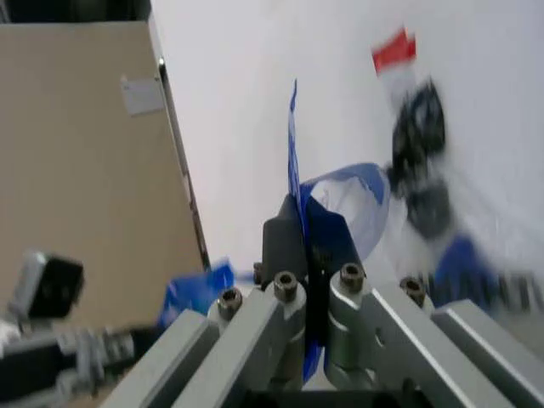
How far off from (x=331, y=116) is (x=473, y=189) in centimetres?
22.1

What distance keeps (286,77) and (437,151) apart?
0.29 metres

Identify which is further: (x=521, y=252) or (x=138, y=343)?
(x=521, y=252)

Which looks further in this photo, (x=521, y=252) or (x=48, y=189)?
(x=48, y=189)

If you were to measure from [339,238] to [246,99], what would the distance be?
578mm

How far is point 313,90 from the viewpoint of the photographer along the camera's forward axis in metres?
0.49

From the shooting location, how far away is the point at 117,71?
2068 mm

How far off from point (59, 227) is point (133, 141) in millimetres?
654

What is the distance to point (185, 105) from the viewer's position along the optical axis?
913 millimetres

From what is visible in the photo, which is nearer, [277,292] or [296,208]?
[277,292]

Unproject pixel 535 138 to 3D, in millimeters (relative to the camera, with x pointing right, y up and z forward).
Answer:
(269, 51, 274)

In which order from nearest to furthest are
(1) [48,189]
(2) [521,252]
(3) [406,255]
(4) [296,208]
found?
(4) [296,208], (2) [521,252], (3) [406,255], (1) [48,189]

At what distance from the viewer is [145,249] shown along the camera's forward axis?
6.689 ft

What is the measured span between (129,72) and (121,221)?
0.86 meters

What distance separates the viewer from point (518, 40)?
0.27 metres

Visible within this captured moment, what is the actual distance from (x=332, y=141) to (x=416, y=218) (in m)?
0.17

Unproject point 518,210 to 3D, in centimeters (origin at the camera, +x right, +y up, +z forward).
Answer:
(26.9, -0.3, 29.2)

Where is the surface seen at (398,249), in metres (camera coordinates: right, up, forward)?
(0.177, -0.044, 0.374)

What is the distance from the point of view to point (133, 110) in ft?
6.87

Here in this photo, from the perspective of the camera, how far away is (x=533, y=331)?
11.20 inches

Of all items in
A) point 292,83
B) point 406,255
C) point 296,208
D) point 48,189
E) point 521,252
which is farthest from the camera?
point 48,189

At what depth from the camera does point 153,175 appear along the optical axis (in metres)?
2.12

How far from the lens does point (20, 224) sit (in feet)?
5.52
